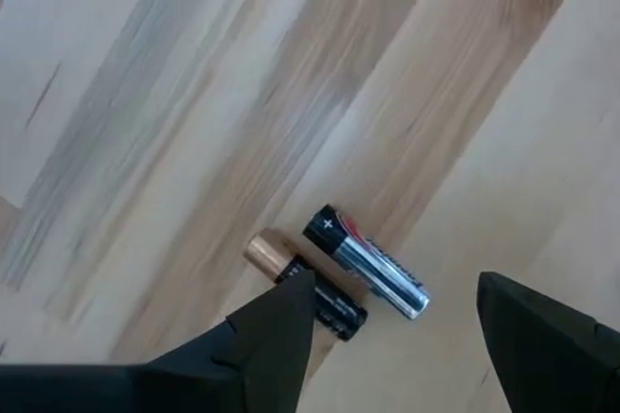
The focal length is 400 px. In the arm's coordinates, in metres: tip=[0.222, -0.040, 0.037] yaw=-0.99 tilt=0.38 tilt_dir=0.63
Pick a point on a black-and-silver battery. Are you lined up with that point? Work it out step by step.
Black-and-silver battery: pixel (333, 234)
Spot straight below the gripper: (391, 282)
Offset right in the image ≈ -0.020 m
Offset up in the image ≈ 0.017 m
Image right, in the arm's axes = (cos(yaw), sin(yaw)) = (cos(-0.99), sin(-0.99)) = (0.549, -0.836)
Image up, in the arm's axes = (-sin(yaw), cos(yaw)) = (0.836, 0.549)
Move = offset right × image right + offset up × image up = -0.020 × (0.549, -0.836) + 0.017 × (0.836, 0.549) = (0.003, 0.026) m
Target = tip + move = (0.222, -0.040) + (0.003, 0.026) = (0.225, -0.014) m
Distance to move = √(0.003² + 0.026²) = 0.026 m
Lined up (within 0.02 m)? 0.026 ≥ 0.02, so no
